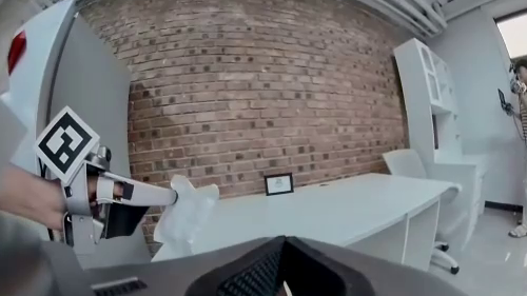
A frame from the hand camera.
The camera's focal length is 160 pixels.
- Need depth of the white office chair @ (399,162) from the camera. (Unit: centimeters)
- From the lens, the white office chair @ (399,162) is about 108.5 centimeters away.
